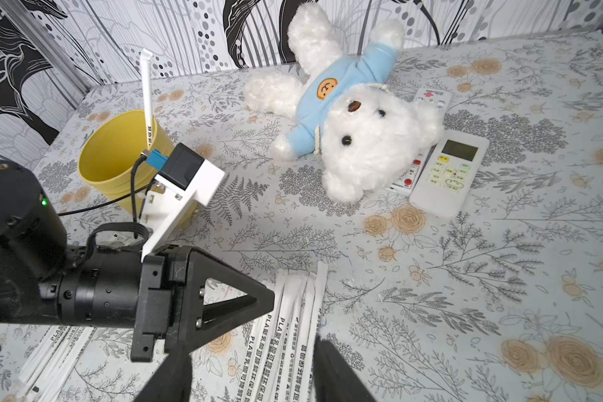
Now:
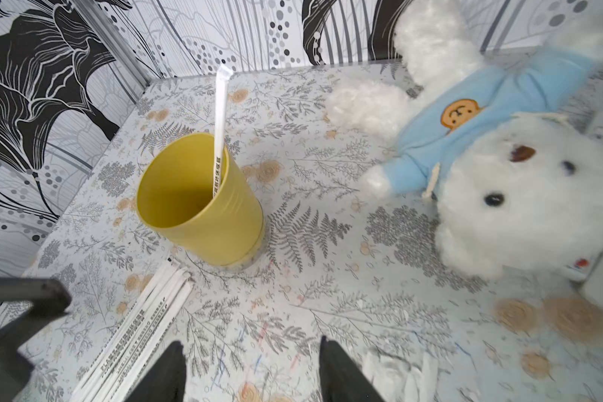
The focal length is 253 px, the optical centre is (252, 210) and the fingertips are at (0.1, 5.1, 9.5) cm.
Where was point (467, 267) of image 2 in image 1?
[341, 196]
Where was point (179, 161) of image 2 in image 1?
[117, 138]
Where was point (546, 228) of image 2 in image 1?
[374, 154]
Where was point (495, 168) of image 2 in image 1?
[342, 118]
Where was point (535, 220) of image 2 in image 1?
[368, 149]
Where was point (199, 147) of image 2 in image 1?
[135, 124]
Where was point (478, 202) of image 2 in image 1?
[338, 145]
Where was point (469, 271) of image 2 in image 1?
[343, 199]
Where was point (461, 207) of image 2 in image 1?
[331, 152]
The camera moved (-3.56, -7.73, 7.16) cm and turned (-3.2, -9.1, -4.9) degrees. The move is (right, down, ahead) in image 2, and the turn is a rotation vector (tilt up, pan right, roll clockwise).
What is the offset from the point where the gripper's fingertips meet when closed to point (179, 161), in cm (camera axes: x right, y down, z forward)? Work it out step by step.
Match in image 1: (117, 138)
Lens distortion: small
Corrected for the turn = (117, 138) rotated by (3.2, 9.1, 4.9) degrees = (170, 119)
Disparity in y = 119 − 161 = -42 px
Pixels from centre = 119 − 210 = -91 px
Depth = (focal length × move down − pixels from centre × move ahead) ÷ disparity = (253 × (-7.73) − (-91) × 7.16) ÷ (-42) = (-1955.69 − (-651.56)) ÷ (-42) = -1304.13 ÷ (-42) = 31.1 cm
Right of the camera ≈ -9.0 cm
Down from the camera ≈ -5.6 cm
Offset = (right, down, depth) − fingertips = (-9.0, -5.6, 31.1) − (0.1, 5.1, 9.5) = (-9.1, -10.7, 21.6) cm
Between the fingers? no
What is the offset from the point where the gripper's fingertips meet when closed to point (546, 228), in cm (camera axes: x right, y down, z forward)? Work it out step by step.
Match in image 1: (374, 154)
Lens distortion: small
Corrected for the turn = (374, 154) rotated by (3.2, 9.1, 4.9) degrees = (436, 146)
Disparity in x = 436 − 546 = -110 px
Pixels from centre = 436 − 252 = 184 px
Depth = (focal length × move right − pixels from centre × move ahead) ÷ disparity = (253 × (-3.56) − 184 × 7.16) ÷ (-110) = (-900.68 − 1317.44) ÷ (-110) = -2218.12 ÷ (-110) = 20.2 cm
Right of the camera = (x − centre x) × depth ÷ focal length = (546 − 252) × 20.2 ÷ 253 = 23.5 cm
Down from the camera = (y − centre y) × depth ÷ focal length = (228 − 210) × 20.2 ÷ 253 = 1.4 cm
Offset = (right, down, depth) − fingertips = (23.5, 1.4, 20.2) − (0.1, 5.1, 9.5) = (23.4, -3.7, 10.7) cm
Between the fingers? no
